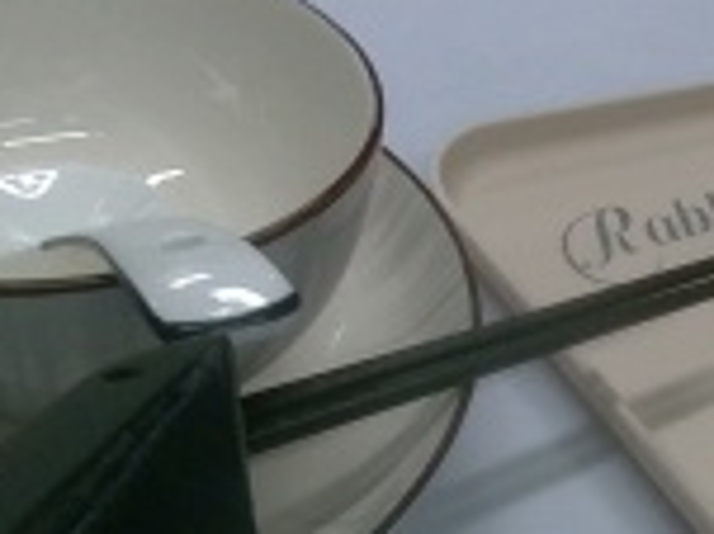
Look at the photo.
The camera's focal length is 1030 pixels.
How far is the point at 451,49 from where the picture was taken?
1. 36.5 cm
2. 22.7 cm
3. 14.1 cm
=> 1
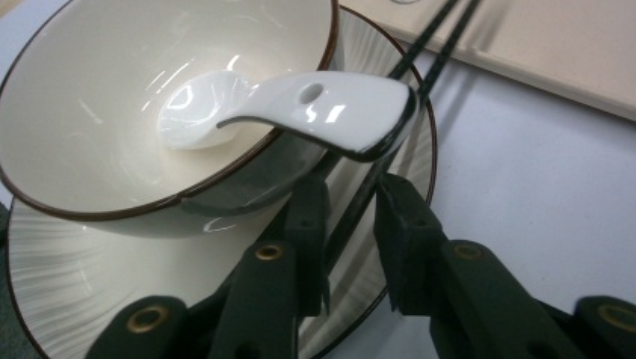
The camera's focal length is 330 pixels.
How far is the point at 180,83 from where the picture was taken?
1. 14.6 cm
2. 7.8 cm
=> 1
